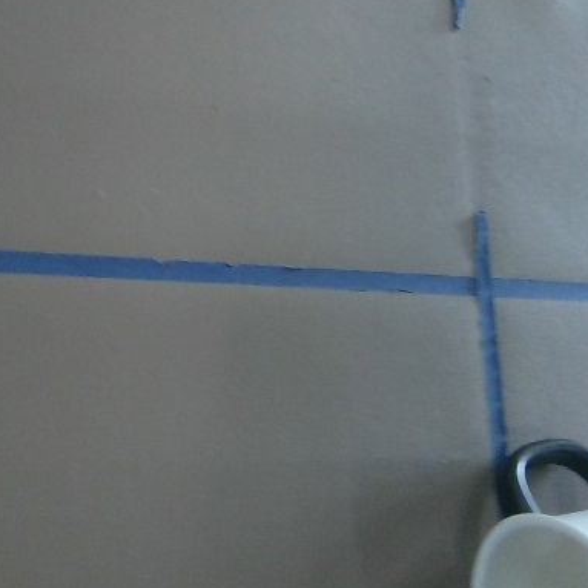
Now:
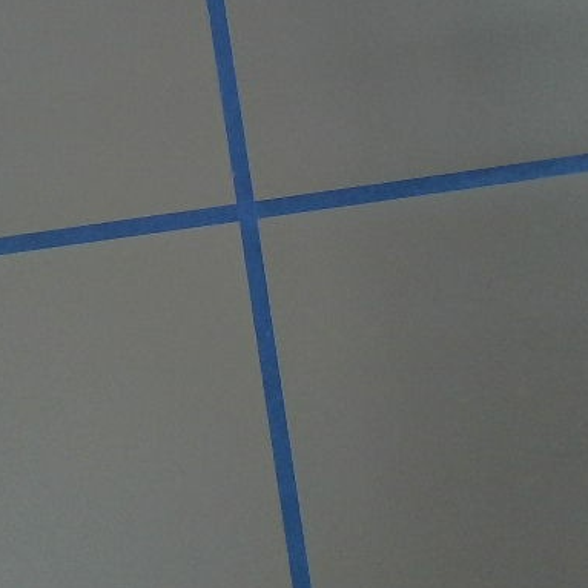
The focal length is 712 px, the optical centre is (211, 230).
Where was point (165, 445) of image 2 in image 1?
out of view
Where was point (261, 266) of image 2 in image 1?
out of view
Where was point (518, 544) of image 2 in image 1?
out of view
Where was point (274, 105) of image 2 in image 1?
out of view
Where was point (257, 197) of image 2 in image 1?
out of view
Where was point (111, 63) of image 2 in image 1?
out of view
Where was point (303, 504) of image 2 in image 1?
out of view
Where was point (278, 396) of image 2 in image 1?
out of view
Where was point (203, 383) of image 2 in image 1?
out of view
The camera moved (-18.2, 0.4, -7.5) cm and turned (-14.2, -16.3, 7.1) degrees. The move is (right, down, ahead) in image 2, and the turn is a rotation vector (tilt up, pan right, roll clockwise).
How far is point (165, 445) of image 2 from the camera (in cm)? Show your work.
In image 1: out of view, so can't triangulate
Depth ≈ 38.4 cm
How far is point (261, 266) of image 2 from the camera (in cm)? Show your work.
In image 1: out of view, so can't triangulate
Depth ≈ 38.5 cm
